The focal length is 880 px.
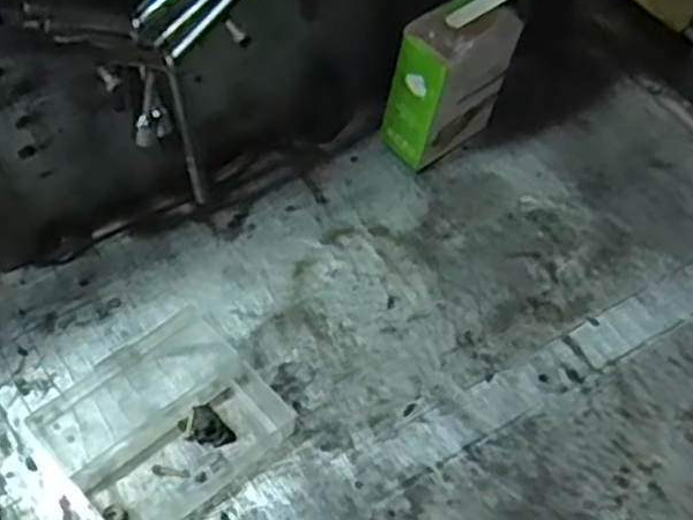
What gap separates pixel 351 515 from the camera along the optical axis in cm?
62.6

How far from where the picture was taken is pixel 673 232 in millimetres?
787

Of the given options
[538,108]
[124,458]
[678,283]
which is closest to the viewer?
[124,458]

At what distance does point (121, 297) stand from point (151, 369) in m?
0.076

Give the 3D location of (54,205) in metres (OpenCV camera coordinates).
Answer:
(-0.238, -0.045, 0.710)

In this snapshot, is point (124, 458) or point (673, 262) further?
point (673, 262)

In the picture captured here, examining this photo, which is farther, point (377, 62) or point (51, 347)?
point (377, 62)

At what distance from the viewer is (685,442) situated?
26.50 inches

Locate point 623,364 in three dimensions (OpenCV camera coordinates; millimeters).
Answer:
(219, 85, 711)

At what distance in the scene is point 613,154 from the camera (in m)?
0.827

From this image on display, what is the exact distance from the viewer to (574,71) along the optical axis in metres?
0.885

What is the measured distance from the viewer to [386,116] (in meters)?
0.814

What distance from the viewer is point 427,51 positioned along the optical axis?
2.363 feet

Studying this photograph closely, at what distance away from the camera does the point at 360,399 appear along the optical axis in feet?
2.239

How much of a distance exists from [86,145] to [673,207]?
1.663 ft

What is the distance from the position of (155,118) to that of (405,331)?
0.258 metres

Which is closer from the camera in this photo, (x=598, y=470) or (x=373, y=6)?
(x=598, y=470)

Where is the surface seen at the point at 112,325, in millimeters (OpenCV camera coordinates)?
(-193, 54, 709)

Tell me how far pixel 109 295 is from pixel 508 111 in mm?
404

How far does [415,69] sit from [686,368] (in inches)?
12.63

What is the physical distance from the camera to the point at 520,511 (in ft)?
2.080

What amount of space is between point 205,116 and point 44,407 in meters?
0.278

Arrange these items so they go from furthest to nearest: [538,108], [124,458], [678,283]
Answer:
[538,108] → [678,283] → [124,458]
